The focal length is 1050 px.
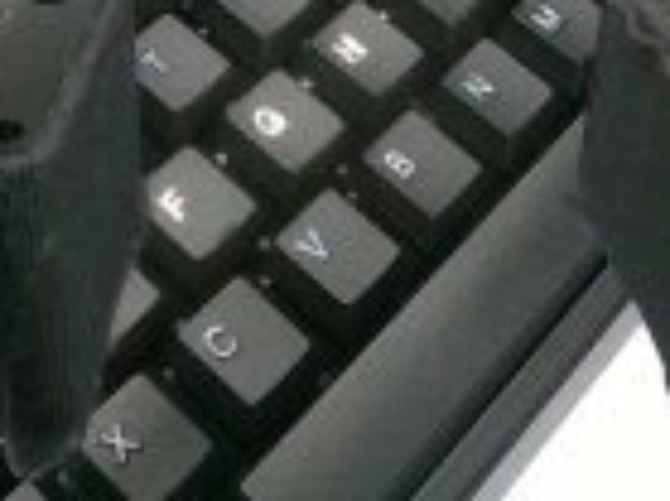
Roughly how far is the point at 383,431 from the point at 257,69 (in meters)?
0.060

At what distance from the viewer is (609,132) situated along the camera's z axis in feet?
0.358

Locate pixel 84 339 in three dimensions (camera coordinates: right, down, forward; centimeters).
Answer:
(-2.2, 0.8, 9.1)

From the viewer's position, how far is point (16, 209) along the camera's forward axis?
0.079 m

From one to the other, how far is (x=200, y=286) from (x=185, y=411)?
0.018 m

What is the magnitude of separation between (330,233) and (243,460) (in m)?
0.033

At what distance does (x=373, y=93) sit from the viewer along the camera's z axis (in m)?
0.159

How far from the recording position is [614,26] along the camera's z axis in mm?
107

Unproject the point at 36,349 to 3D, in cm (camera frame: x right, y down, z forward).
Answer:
(-2.4, 0.8, 8.4)

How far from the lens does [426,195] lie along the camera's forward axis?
153 millimetres

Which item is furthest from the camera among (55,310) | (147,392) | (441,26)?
(441,26)

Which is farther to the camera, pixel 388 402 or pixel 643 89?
pixel 388 402

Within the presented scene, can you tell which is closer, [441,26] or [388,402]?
[388,402]

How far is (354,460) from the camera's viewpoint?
0.451 ft

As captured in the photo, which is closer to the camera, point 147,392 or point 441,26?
point 147,392

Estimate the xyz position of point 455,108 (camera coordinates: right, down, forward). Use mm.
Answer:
(18, -22, 161)

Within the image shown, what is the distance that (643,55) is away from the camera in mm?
101

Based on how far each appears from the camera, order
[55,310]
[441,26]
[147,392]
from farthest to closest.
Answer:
[441,26] > [147,392] > [55,310]

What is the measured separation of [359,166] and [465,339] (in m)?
0.030

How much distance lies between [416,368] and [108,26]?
0.220 ft

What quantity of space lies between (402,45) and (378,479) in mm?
67

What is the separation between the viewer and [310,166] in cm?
15.4

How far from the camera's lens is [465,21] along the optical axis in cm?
16.7
